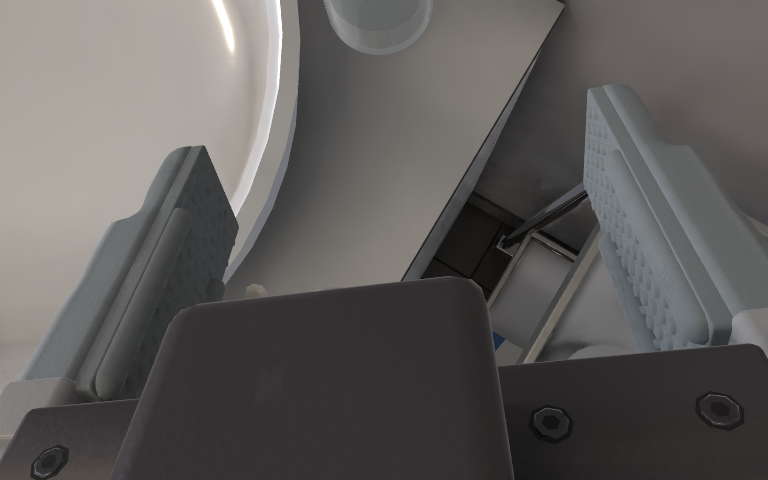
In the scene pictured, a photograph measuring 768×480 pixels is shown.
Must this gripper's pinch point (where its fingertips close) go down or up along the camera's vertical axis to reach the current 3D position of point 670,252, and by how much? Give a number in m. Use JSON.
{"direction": "down", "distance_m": 0.022}

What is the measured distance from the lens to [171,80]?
0.425 m

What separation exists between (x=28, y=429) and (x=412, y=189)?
1.229 ft

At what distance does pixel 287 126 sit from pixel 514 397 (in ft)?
0.874

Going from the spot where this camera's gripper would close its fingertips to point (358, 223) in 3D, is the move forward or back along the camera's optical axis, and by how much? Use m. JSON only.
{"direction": "forward", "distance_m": 0.285}

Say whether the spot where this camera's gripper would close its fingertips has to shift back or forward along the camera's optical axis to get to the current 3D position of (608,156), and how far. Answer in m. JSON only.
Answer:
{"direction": "back", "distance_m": 0.035}

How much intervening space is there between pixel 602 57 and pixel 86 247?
16.65 inches

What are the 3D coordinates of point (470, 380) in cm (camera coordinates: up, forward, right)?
(-1.1, 4.7, 0.7)

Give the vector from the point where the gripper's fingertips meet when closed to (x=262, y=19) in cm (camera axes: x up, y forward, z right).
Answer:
(12.3, 23.3, -8.2)

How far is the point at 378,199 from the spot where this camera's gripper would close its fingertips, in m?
0.287

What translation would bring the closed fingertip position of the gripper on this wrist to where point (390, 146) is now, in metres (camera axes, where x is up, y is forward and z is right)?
(0.049, 0.290, 0.001)

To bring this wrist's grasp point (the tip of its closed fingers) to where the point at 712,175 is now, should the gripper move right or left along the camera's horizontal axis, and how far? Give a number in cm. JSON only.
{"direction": "right", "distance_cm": 5.6}

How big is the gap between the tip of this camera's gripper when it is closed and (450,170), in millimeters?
291

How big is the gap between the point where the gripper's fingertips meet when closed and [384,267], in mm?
284

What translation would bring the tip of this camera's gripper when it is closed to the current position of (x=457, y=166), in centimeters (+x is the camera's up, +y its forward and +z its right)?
(3.4, 28.5, 5.1)

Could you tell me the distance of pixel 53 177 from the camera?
426mm

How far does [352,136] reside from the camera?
449 mm

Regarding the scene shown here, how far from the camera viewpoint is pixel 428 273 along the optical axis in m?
1.295

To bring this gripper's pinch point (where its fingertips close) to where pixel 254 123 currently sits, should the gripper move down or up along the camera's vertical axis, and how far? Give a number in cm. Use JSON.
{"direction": "up", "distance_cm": 5.8}

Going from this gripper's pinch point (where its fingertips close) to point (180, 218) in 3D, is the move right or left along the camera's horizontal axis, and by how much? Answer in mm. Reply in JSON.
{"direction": "left", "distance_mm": 48}
